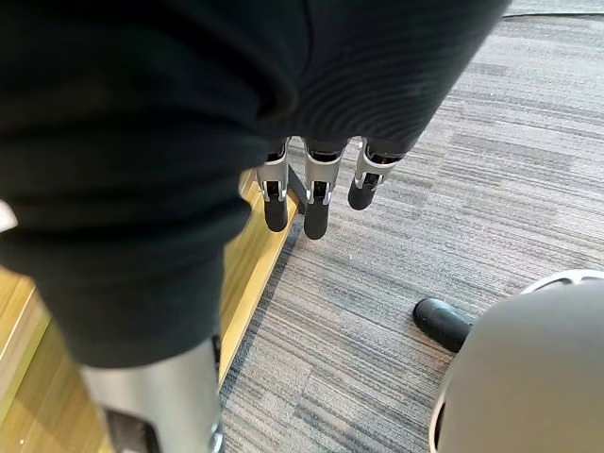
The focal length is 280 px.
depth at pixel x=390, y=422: 0.490 metres
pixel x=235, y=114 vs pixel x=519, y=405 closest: pixel x=235, y=114
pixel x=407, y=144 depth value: 0.101 metres
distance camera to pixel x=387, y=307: 0.535 metres
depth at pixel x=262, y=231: 0.529 metres
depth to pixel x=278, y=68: 0.049 metres
